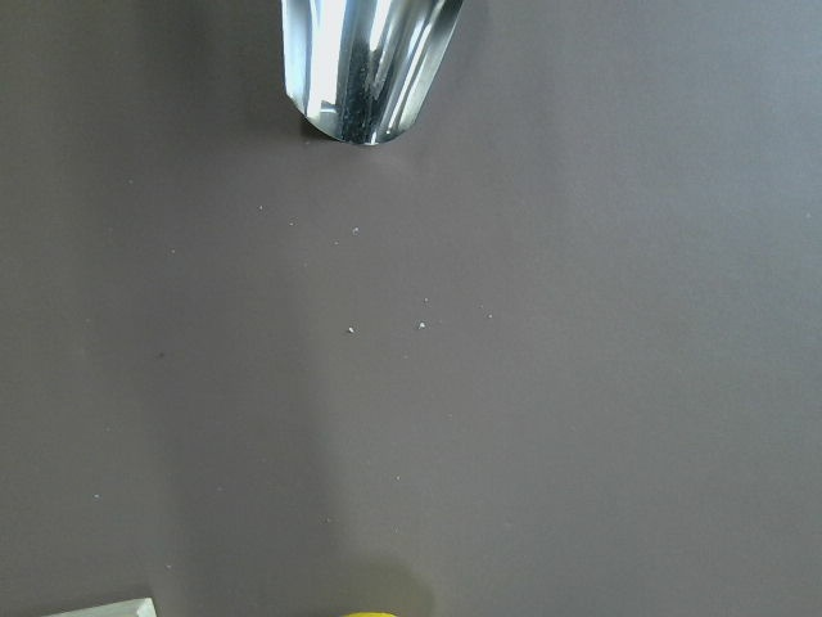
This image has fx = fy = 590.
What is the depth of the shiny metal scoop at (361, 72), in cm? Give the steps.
Real span ≈ 7.7 cm
Edge pixels: (284, 72), (436, 72)
Span in the image = 436 − 284 = 152 px
Distance from the camera = focal length × real span ÷ span in the image = 590 × 7.7 ÷ 152 = 29.9 cm
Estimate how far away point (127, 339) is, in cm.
32.9
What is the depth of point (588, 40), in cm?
32.1
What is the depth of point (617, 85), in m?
0.32
